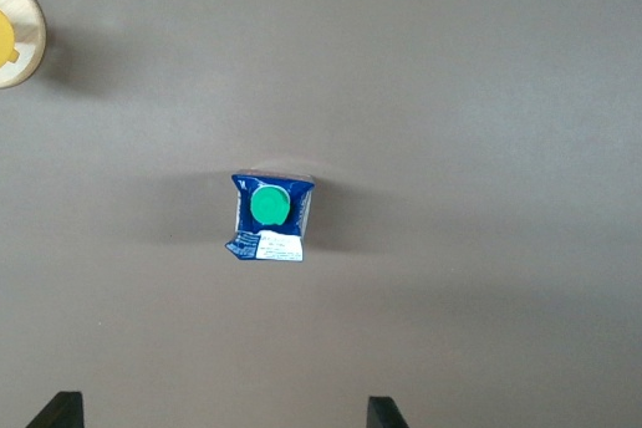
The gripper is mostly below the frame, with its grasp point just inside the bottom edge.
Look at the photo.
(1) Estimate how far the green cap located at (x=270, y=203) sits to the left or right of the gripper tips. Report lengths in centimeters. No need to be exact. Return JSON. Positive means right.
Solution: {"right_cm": 2}
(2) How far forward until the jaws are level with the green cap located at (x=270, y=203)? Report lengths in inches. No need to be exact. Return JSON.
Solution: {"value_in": 9}
